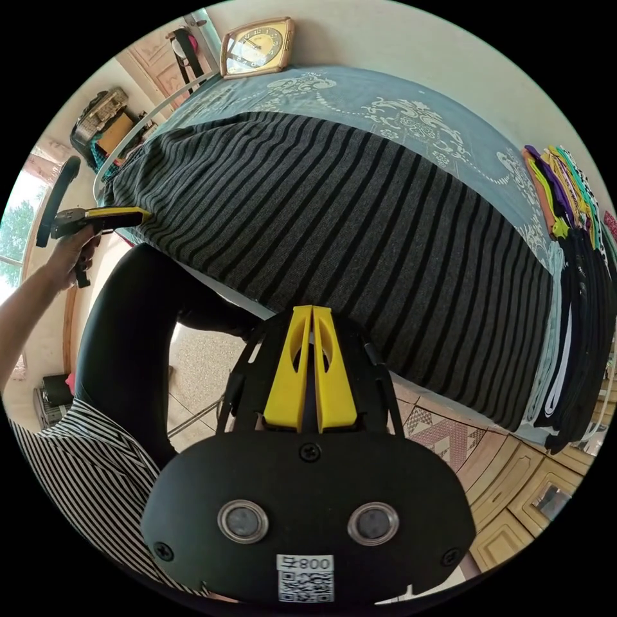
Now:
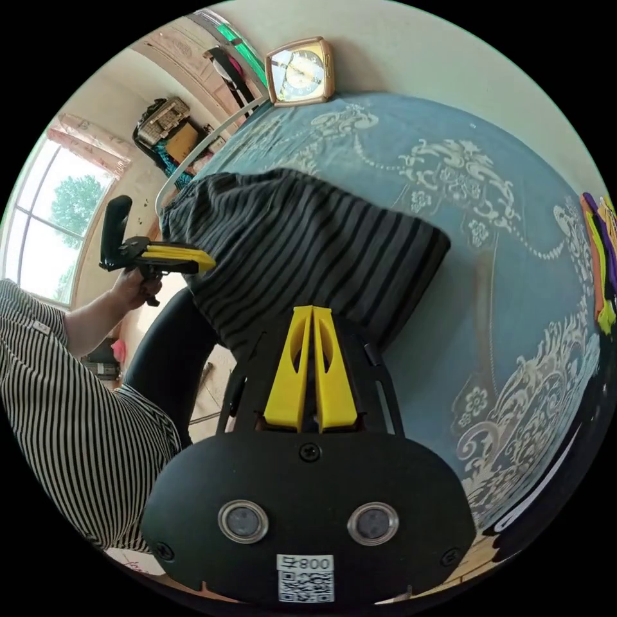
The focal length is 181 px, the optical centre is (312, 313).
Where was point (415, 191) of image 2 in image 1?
[382, 129]
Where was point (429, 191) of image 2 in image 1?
[394, 130]
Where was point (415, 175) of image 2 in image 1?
[379, 119]
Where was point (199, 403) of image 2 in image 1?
[169, 414]
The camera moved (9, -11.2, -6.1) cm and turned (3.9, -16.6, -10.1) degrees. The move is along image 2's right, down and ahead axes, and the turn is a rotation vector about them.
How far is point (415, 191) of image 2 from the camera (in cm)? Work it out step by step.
In image 1: (382, 129)
Lens distortion: too large to triangulate
Estimated depth ≈ 27.7 cm
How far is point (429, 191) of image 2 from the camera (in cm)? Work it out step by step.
In image 1: (394, 130)
Lens distortion: too large to triangulate
Estimated depth ≈ 26.7 cm
